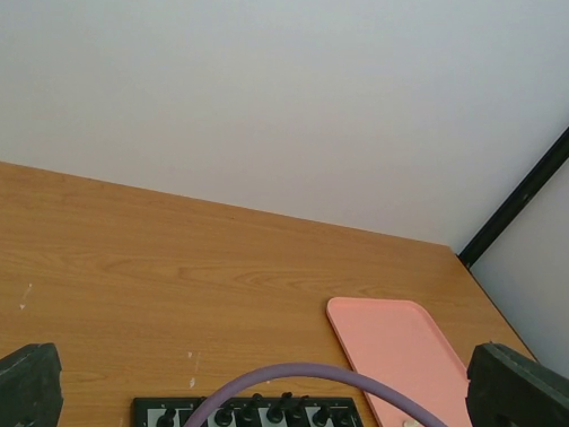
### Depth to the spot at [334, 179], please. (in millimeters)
871 mm.

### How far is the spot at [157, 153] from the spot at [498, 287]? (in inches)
32.3 in.

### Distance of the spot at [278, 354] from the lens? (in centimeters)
60.6 cm.

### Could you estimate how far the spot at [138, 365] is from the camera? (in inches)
19.8 in.

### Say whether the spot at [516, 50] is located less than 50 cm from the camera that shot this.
No.

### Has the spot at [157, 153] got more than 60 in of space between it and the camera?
No.

